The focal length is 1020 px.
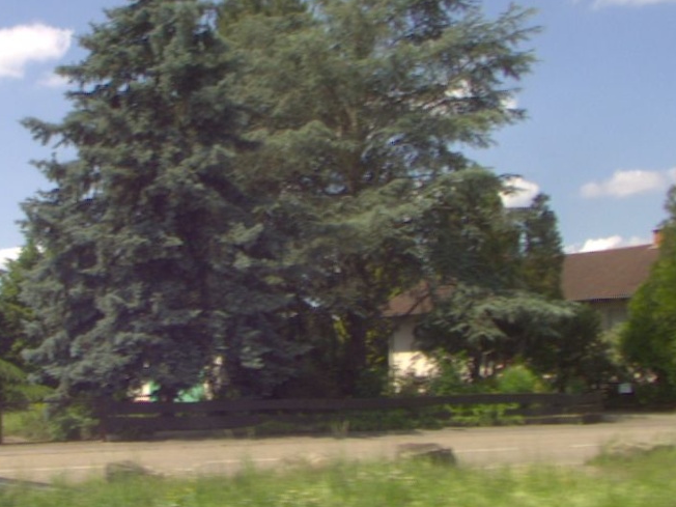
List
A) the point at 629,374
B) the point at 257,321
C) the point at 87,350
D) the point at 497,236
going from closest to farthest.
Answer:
the point at 87,350 < the point at 257,321 < the point at 497,236 < the point at 629,374

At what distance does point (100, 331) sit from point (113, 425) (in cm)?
234

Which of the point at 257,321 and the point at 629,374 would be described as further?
the point at 629,374

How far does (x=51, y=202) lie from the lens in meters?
27.8

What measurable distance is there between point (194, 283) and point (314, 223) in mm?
4505

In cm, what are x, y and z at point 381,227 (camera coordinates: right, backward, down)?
(112, -3085, -67)

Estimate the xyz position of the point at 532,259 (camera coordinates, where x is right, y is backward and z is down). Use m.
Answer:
(6.40, -37.07, 0.31)

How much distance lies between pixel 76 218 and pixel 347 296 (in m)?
9.25

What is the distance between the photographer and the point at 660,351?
3980 centimetres

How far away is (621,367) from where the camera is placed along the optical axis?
4299 centimetres

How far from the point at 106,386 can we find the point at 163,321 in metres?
2.10

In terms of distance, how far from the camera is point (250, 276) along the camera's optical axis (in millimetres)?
27872

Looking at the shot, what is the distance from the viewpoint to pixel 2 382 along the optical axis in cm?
4385

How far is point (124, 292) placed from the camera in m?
25.5

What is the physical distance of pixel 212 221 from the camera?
2658 centimetres

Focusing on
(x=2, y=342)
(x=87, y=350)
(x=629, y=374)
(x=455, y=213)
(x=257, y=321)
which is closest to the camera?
(x=87, y=350)

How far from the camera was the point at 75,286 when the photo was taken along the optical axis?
25.8m

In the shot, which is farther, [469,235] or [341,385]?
[469,235]

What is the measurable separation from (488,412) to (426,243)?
627 cm

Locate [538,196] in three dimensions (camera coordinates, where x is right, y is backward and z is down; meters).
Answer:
(6.62, -37.57, -1.75)

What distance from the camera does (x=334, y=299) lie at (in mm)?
31721

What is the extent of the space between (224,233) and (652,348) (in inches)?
790

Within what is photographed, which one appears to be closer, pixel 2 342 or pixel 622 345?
pixel 622 345
